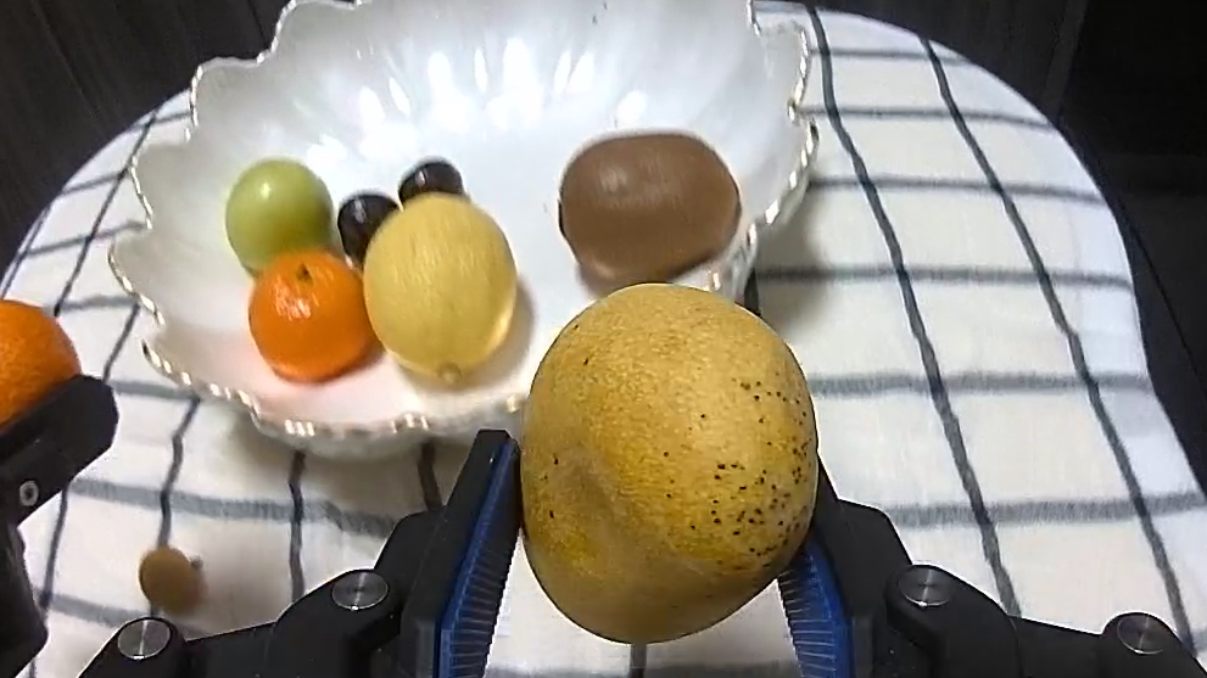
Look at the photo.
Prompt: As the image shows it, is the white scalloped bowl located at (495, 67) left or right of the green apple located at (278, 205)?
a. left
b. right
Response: b. right

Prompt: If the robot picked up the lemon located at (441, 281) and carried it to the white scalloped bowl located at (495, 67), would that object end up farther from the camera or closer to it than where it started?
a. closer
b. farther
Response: b. farther

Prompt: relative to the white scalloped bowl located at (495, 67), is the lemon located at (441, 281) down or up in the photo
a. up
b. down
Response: b. down

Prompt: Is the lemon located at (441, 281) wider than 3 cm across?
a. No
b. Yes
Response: b. Yes

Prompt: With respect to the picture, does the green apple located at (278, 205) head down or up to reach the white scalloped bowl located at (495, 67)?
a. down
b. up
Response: b. up

